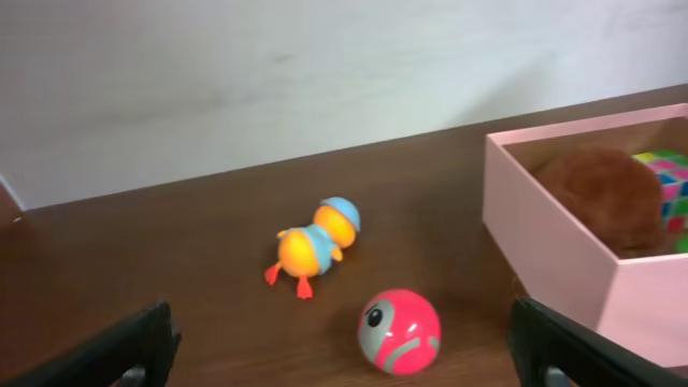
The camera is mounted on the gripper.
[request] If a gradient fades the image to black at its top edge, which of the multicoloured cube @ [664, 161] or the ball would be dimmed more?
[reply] the multicoloured cube
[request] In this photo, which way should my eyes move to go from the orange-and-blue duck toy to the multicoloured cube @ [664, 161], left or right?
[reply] right
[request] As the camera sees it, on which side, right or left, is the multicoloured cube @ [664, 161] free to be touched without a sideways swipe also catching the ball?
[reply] right
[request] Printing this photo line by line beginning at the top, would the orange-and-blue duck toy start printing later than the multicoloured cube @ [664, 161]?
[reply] yes
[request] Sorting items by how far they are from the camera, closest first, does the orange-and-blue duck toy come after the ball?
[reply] yes
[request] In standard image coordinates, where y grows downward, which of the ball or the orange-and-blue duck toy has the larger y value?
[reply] the ball
